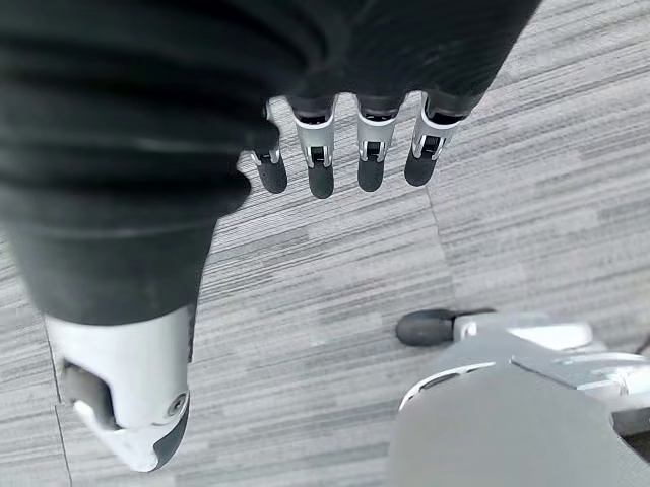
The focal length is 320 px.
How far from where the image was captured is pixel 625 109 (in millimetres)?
520

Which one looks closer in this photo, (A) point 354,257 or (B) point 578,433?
(B) point 578,433

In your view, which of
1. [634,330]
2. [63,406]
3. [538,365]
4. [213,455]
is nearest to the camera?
[538,365]

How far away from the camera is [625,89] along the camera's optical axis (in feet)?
1.709

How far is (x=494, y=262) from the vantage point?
0.556 metres

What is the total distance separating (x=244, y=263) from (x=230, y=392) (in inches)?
10.54

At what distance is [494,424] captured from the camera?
0.648 ft

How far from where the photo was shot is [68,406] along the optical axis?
2.489 ft

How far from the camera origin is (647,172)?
511mm

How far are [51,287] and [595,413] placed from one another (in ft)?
0.840

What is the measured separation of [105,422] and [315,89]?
0.100m

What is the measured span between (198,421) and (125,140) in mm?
756

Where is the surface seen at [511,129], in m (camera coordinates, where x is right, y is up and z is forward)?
(0.348, 0.221, 0.555)

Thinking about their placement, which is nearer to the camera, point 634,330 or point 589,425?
point 589,425

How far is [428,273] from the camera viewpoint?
0.579 m

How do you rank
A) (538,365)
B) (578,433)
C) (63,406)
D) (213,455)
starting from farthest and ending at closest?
(63,406) → (213,455) → (538,365) → (578,433)

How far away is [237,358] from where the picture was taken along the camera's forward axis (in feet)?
2.172

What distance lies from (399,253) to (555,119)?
33.8 cm

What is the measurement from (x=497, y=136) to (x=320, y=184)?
20.27 inches

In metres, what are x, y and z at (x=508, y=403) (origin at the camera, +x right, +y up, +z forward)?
(0.129, -0.094, 0.209)

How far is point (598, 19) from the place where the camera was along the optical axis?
0.532m

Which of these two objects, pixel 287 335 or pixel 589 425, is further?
pixel 287 335

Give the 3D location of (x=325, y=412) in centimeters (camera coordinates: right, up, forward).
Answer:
(3.2, -29.8, 62.0)
